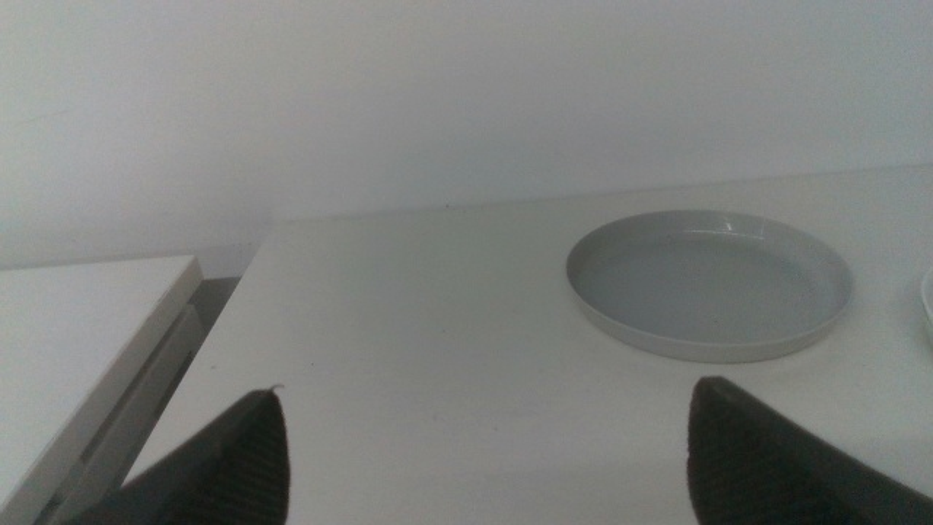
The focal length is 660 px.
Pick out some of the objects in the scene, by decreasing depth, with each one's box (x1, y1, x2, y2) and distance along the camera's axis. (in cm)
- white plate: [567, 210, 853, 363], 48.8 cm
- white drawer cabinet: [0, 257, 204, 524], 48.4 cm

